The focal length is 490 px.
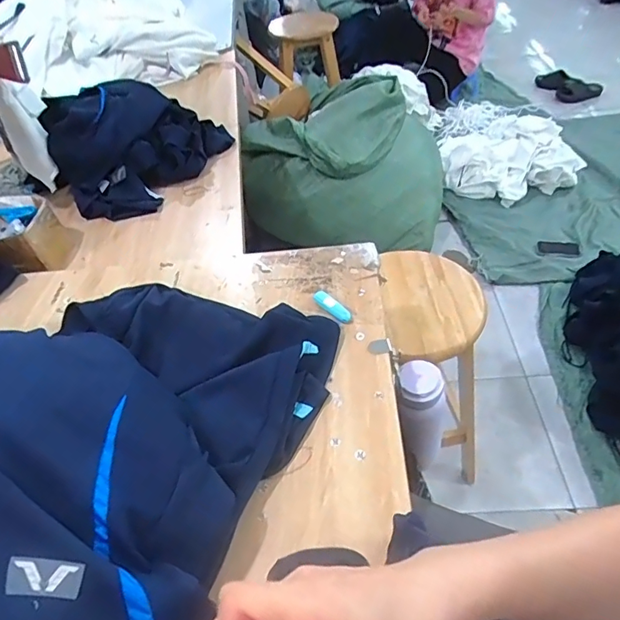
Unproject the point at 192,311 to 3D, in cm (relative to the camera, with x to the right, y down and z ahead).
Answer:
(-16.2, 0.2, 67.6)

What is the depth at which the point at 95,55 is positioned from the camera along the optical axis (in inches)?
52.02

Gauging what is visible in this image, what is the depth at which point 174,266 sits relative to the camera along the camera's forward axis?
0.77 metres

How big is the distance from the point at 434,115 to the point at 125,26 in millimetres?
1472

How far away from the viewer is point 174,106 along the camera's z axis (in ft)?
3.36

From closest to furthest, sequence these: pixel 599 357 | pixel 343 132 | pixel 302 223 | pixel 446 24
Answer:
pixel 599 357
pixel 343 132
pixel 302 223
pixel 446 24

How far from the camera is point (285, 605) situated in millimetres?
219

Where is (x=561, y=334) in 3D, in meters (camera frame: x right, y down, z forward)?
(0.794, 0.078, 1.551)

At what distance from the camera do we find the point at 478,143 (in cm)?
217.6

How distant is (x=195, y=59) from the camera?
4.469 feet

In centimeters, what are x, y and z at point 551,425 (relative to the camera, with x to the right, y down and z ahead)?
(67.3, 32.3, 136.9)

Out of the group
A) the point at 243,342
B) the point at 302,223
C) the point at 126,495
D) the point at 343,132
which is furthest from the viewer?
the point at 302,223

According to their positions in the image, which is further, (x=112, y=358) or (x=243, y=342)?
(x=243, y=342)

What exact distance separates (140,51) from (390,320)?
3.375 feet

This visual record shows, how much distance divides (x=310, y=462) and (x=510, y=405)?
1.03m

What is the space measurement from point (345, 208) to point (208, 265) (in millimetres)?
950

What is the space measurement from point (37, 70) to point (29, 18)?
131mm

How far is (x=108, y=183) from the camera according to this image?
3.127 feet

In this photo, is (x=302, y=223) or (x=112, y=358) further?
(x=302, y=223)

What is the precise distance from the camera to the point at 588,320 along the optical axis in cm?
149.3

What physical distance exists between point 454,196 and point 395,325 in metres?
1.25

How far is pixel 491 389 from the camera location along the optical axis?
4.667 ft

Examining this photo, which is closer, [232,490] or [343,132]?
[232,490]
